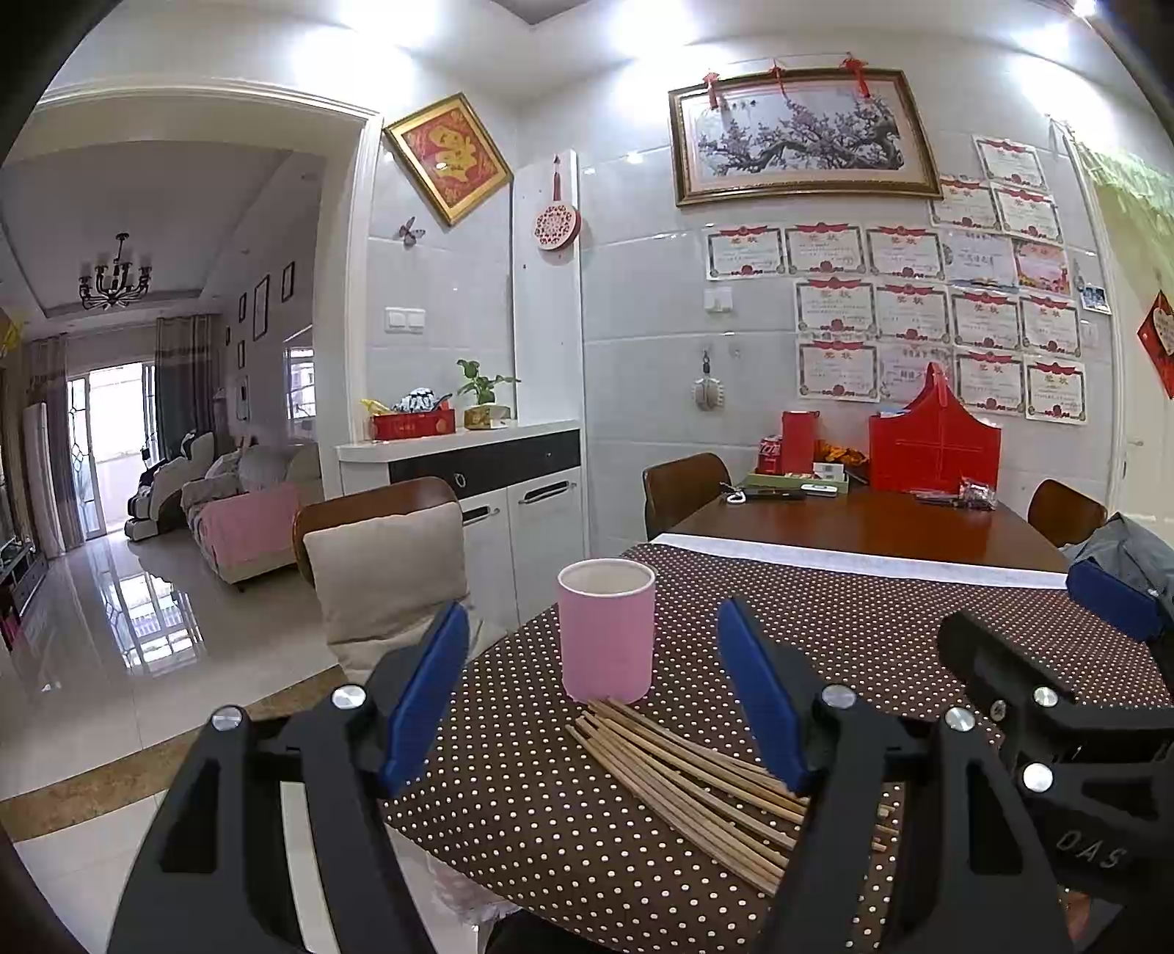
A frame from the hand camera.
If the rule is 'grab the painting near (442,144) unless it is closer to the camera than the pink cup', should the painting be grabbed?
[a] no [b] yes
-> b
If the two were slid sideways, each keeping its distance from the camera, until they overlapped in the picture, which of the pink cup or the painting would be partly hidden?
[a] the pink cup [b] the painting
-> b
